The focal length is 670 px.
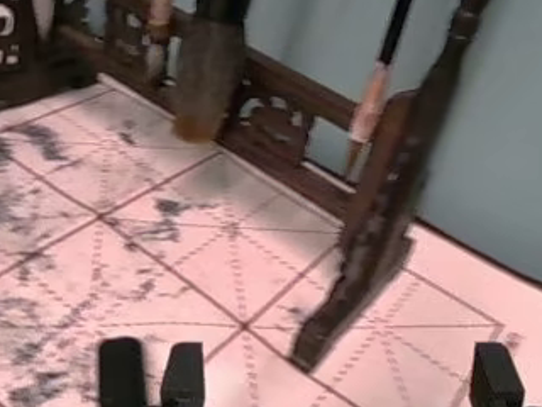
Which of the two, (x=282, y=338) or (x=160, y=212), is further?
(x=160, y=212)

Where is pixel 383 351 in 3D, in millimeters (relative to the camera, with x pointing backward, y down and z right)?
(-328, 72, 55)

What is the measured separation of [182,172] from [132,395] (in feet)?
0.55

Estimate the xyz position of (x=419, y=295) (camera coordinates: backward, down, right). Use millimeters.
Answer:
(-362, 50, 81)

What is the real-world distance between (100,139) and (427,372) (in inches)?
9.28

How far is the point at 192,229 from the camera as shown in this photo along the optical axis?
369 millimetres

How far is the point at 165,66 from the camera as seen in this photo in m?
0.35

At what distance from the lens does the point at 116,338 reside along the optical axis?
0.934ft

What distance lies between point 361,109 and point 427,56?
0.12 metres

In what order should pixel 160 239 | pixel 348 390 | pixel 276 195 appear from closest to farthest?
1. pixel 348 390
2. pixel 160 239
3. pixel 276 195

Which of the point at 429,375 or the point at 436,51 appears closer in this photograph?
the point at 429,375

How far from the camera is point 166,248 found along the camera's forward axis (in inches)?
13.92

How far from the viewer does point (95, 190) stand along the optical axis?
1.233 ft

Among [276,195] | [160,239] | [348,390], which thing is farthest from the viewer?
[276,195]

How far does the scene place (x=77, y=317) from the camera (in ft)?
1.02

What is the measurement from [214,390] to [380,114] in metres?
0.14

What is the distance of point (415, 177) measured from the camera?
0.28 meters

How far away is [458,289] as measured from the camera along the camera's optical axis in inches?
14.68

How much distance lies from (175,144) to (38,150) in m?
0.08

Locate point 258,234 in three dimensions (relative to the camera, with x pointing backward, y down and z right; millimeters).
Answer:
(-376, 17, -7)

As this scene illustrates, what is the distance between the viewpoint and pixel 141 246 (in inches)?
13.75

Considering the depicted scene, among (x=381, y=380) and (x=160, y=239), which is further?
(x=160, y=239)

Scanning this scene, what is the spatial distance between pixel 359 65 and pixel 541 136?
11.5 centimetres
